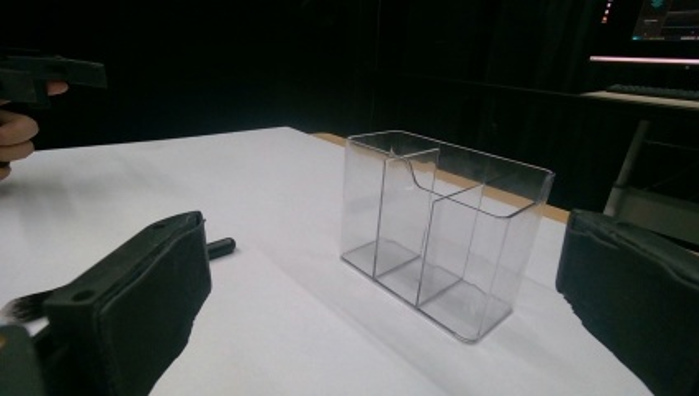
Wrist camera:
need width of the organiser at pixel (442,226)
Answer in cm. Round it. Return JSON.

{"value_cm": 13}

